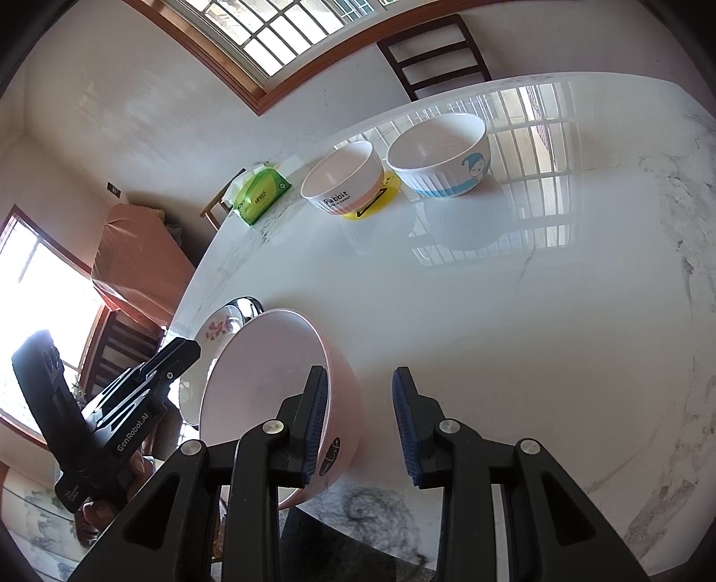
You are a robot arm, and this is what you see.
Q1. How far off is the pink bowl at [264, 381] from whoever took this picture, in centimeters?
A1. About 20.3 cm

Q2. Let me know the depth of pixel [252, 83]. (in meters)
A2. About 0.949 m

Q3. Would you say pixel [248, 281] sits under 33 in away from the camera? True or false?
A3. True

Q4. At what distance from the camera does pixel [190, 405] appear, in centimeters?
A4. About 30.9 cm

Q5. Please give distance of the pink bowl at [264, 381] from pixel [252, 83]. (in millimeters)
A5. About 1428 mm

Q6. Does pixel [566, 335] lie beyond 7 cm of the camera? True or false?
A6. True

